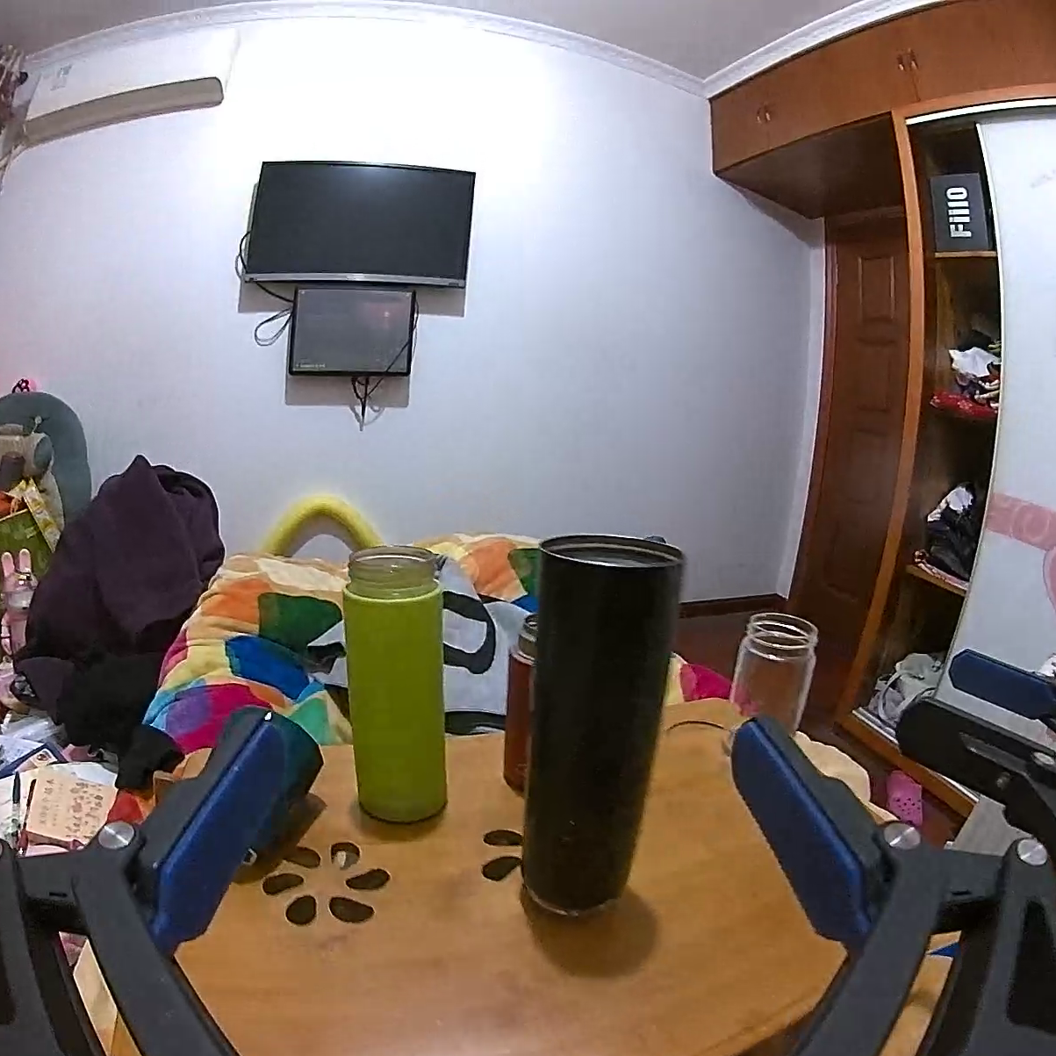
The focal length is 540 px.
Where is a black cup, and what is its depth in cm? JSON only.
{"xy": [597, 729], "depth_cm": 22.0}
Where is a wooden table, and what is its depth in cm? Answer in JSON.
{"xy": [474, 1009], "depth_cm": 19.7}
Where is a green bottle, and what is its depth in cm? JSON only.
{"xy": [393, 684], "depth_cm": 31.4}
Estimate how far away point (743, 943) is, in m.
0.232
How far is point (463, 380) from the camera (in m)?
1.799
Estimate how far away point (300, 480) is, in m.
1.732
